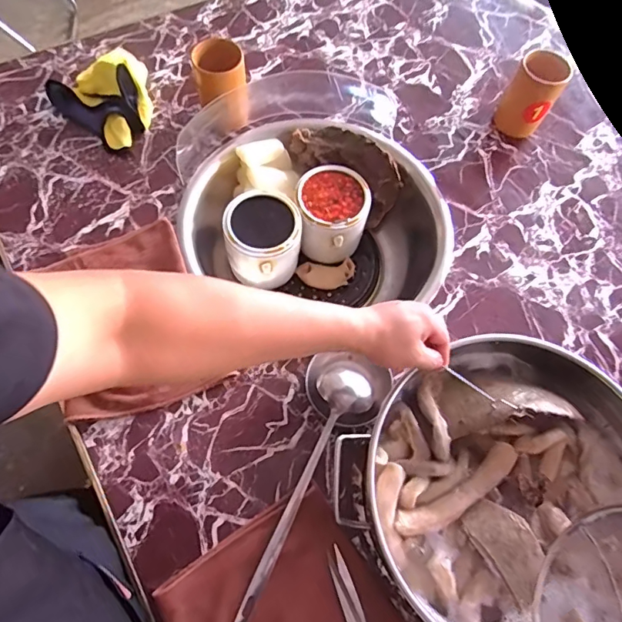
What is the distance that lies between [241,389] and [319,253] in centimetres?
29.7

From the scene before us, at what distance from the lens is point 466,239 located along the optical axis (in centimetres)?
77.3

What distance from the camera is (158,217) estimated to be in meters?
0.749

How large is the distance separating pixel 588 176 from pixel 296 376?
65.3cm

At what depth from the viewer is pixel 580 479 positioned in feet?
1.904

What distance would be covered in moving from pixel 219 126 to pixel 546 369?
2.172 feet

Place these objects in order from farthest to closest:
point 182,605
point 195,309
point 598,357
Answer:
point 598,357 > point 182,605 > point 195,309

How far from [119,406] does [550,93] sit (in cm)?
85.0

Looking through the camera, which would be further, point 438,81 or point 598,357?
point 438,81

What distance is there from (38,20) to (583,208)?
2.565 m

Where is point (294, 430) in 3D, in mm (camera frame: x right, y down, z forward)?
(-23, 164, 633)

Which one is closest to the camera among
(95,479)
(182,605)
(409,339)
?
(409,339)

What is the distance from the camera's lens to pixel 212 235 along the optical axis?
0.875m

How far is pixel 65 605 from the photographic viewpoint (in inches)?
11.91

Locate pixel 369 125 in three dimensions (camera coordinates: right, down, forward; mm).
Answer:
(111, -350, 875)

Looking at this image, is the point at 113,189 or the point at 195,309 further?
the point at 113,189

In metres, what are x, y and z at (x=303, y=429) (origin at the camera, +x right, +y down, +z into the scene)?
(-0.010, 0.162, 0.635)

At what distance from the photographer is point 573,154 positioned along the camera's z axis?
866 millimetres

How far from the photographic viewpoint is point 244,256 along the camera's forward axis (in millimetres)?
733

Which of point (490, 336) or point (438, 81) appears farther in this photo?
point (438, 81)

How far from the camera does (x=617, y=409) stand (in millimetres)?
603

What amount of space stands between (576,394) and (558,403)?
0.086 metres

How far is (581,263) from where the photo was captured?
2.524 feet
